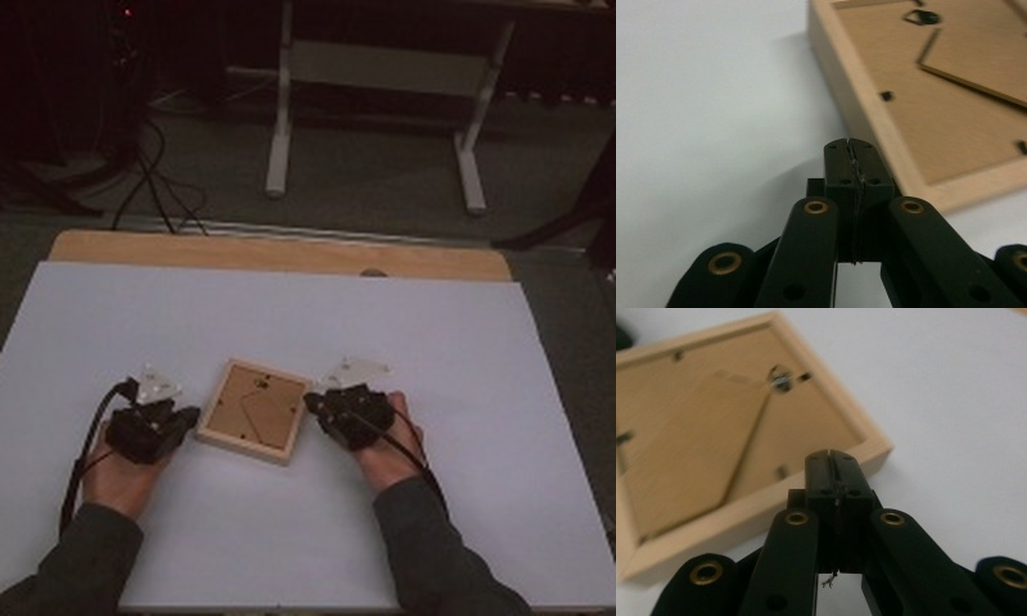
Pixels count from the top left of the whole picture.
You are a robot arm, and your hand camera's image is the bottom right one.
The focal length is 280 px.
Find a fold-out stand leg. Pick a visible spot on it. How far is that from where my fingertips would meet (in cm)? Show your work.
Where the fingertips would meet: at (822, 478), depth ≈ 11.2 cm
Fold-out stand leg: at (702, 436), depth ≈ 12.5 cm
Forward = object depth − fingertip depth = 12.5 − 11.2 = 1.3 cm
Right of the fingertips ≈ -5.2 cm
Down from the fingertips ≈ -1.8 cm
Total distance = √(forward² + right² + down²) = √(1.3² + (-5.2)² + (-1.8)²) = 5.7 cm
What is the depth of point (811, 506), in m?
0.074
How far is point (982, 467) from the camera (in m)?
0.160
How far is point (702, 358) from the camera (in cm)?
15.6
